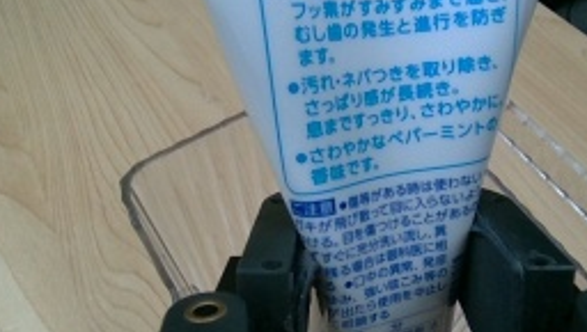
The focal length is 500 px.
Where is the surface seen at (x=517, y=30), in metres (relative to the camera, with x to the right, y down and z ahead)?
(0.031, -0.019, 0.066)

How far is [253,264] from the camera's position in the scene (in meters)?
0.074

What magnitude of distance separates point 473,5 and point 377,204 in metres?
0.031

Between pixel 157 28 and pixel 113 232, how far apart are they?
0.154 metres

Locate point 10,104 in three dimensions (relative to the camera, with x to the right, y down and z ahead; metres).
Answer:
(-0.156, -0.034, 0.293)

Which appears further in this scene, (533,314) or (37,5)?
(37,5)

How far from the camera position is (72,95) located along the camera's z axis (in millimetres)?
296

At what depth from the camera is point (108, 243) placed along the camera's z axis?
9.17 inches

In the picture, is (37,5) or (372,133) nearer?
(372,133)

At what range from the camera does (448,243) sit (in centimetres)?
8.0

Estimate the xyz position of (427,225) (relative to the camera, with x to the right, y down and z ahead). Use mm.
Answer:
(22, 10, 78)

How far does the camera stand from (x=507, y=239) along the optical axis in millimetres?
75

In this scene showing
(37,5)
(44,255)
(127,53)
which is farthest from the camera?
(37,5)

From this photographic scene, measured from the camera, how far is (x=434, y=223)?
78 millimetres

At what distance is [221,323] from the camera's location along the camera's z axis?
0.065m

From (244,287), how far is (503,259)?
0.127 feet

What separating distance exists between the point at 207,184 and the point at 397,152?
81mm

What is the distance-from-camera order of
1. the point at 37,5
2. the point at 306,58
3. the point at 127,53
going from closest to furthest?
the point at 306,58, the point at 127,53, the point at 37,5

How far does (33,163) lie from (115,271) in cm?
8.2

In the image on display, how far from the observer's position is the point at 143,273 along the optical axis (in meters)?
0.223

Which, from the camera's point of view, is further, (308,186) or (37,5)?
(37,5)

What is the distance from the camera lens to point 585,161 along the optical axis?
25.7 cm
